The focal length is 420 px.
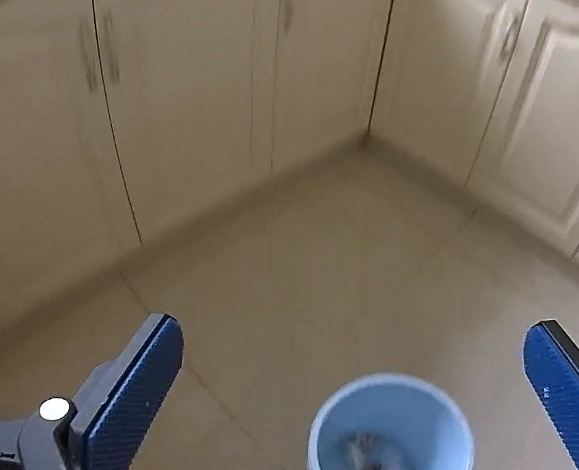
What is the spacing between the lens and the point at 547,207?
3.404 feet

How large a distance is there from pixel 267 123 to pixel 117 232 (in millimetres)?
460

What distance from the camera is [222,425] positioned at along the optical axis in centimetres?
79.8

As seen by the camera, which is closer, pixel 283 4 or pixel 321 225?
pixel 283 4

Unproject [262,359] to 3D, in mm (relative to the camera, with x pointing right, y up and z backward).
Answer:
(-64, -273, -908)

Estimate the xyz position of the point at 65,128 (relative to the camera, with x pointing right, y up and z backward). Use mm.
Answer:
(-420, 183, -691)

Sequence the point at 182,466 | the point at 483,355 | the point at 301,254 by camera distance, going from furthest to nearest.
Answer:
the point at 301,254
the point at 483,355
the point at 182,466

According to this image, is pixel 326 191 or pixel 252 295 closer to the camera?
pixel 252 295

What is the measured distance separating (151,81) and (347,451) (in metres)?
0.787

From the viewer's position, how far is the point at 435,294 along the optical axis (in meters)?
1.020

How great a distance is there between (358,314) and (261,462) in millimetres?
418

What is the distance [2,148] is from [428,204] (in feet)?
3.676

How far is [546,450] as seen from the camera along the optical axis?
2.349 ft

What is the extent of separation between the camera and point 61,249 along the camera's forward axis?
2.755 ft

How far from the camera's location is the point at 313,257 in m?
1.106

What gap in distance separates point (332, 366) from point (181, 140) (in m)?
0.591

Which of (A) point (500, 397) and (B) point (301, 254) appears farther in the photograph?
(B) point (301, 254)

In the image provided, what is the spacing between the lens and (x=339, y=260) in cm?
109.8

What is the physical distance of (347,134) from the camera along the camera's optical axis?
1333mm

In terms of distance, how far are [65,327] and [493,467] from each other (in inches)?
39.97

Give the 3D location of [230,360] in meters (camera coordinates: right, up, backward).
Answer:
(-0.134, -0.275, -0.904)

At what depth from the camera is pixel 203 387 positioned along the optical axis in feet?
2.806

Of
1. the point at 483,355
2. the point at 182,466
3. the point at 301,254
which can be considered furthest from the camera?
the point at 301,254
